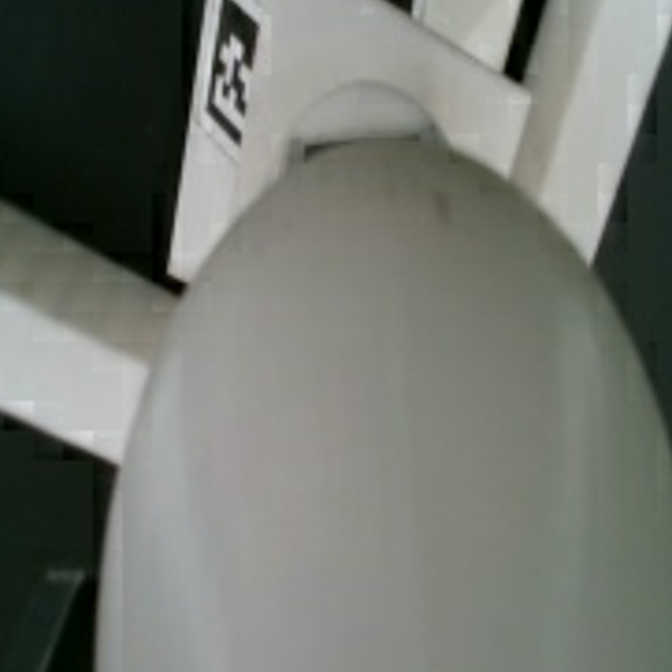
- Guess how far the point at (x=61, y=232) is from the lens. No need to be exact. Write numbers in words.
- Nineteen centimetres
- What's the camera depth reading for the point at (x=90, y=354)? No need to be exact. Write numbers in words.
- Sixteen centimetres
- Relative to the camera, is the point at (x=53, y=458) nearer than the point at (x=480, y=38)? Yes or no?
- No
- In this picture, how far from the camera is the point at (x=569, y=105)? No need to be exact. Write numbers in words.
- Sixteen centimetres
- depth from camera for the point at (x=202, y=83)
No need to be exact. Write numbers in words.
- Seventeen centimetres
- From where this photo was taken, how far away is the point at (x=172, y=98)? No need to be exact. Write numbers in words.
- Eighteen centimetres
